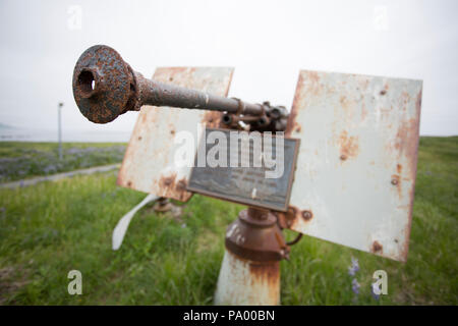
Tell me how far into the scene the white metal plate near <356, 160> sits, measured from the camera.
Options: 105.7 centimetres | 50.5 centimetres
Answer: 105.7 centimetres
i need the depth for pixel <307, 208>
Options: 222.6 centimetres | 105.5 centimetres
Answer: 105.5 centimetres
What's the distance to the rusty metal monument near <318, 158> from the camera position?
Options: 194.4 centimetres | 606.1 centimetres | 343.3 centimetres | 110.1 centimetres
Answer: 110.1 centimetres
Looking at this photo, what's the depth of pixel <135, 173>?
Options: 210.8 centimetres | 87.0 centimetres | 135.4 centimetres | 55.9 centimetres
Answer: 135.4 centimetres
distance the rusty metal monument near <318, 158> and the white metal plate near <356, 160>
Options: 15.2 centimetres | 26.2 centimetres
Answer: 15.2 centimetres
Say whether pixel <291, 152> is located less than 71 centimetres from the camera that shot this.
Options: No | Yes
Answer: No
From the camera, how far is pixel <383, 207>?
Options: 35.8 centimetres | 98.6 centimetres | 163.5 centimetres | 59.4 centimetres
Answer: 98.6 centimetres
What is the direct line distance between pixel <135, 173> and pixel <383, 207>?
Options: 200.6 centimetres | 597.0 centimetres | 346.0 centimetres | 116.2 centimetres
Answer: 116.2 centimetres
